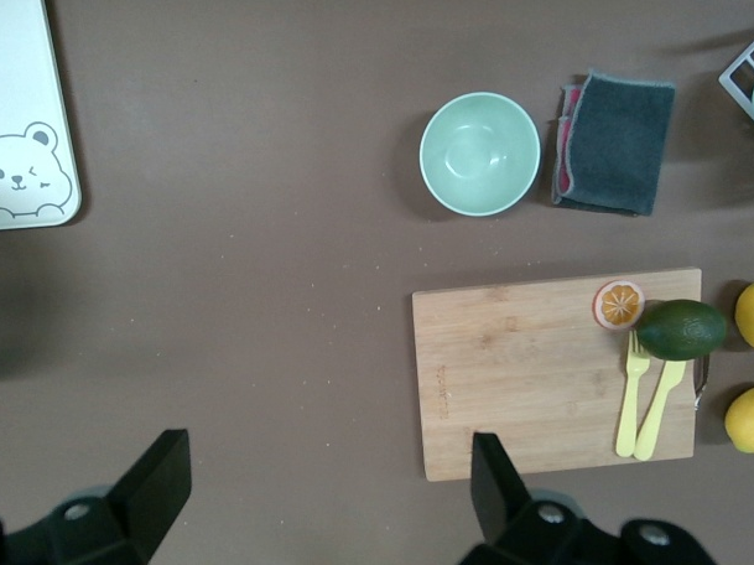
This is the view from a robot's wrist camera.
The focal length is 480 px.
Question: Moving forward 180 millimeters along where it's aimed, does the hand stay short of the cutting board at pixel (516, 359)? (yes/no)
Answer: Yes.

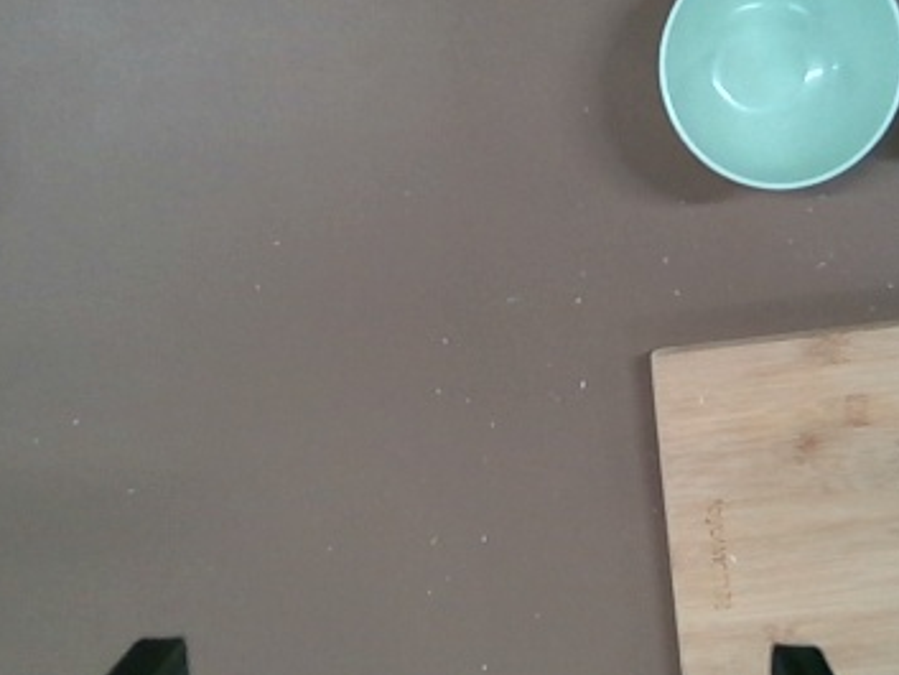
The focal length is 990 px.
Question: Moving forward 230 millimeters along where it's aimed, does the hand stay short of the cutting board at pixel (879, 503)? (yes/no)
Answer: Yes.

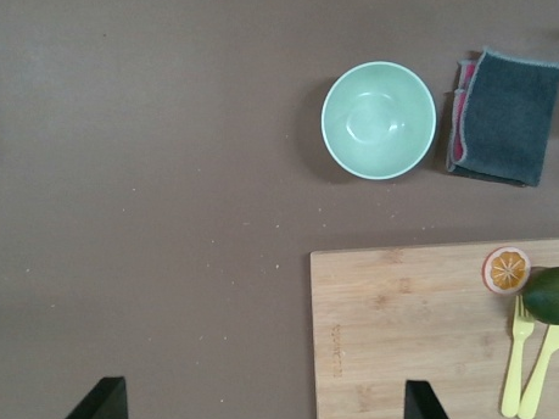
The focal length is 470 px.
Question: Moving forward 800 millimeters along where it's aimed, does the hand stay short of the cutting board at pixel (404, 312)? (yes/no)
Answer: No.

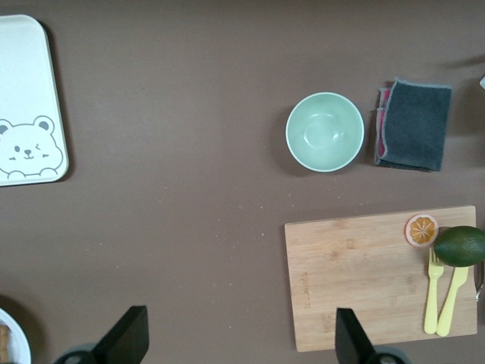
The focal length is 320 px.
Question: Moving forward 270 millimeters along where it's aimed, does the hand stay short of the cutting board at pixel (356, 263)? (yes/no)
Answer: Yes.

